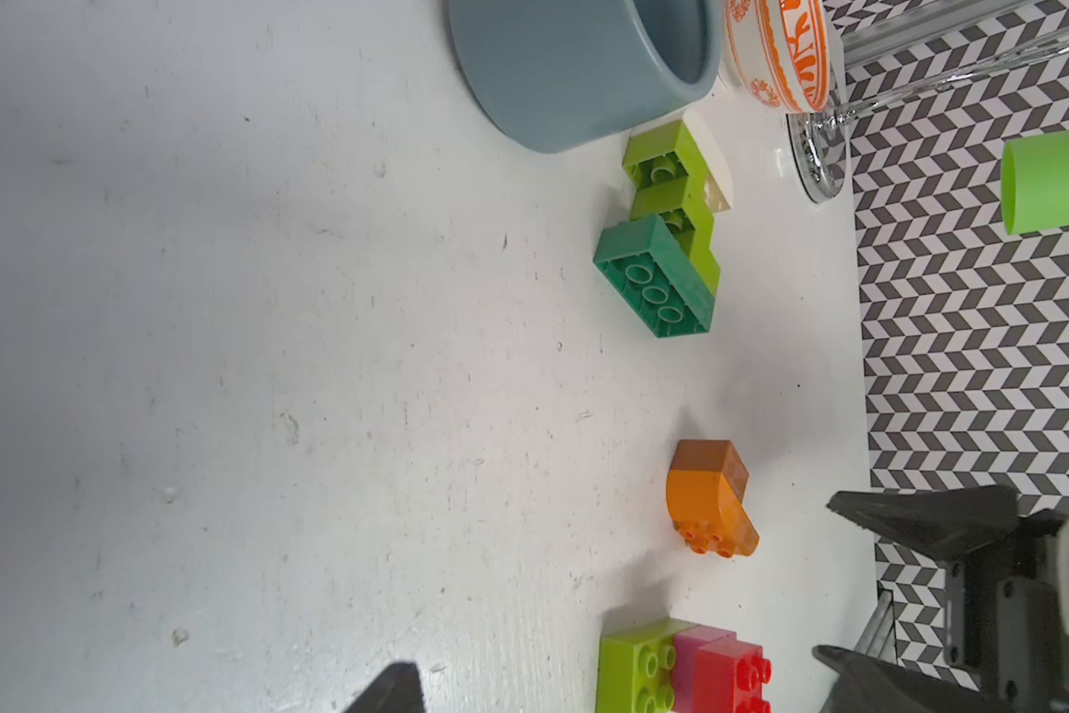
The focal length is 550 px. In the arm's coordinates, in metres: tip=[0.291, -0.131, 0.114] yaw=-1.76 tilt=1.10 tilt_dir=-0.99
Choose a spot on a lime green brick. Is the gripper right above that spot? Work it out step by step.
Lime green brick: pixel (637, 653)
Spot straight below the gripper: (311, 600)
Offset right in the picture ≈ 0.139 m
Offset up in the picture ≈ -0.040 m
Picture right, in the arm's axes = (cos(yaw), sin(yaw)) = (cos(-1.76), sin(-1.76)) = (-0.188, -0.982)
Picture up, in the arm's axes = (-sin(yaw), cos(yaw)) = (0.982, -0.188)
Move = offset right × picture right + offset up × picture up = 0.139 × (-0.188, -0.982) + (-0.040) × (0.982, -0.188) = (-0.065, -0.129) m
Goal = tip + move = (0.291, -0.131) + (-0.065, -0.129) = (0.226, -0.260) m
Length of the move = √((-0.065)² + (-0.129)²) = 0.144 m
Lined up (within 0.02 m)? 0.144 ≥ 0.02, so no
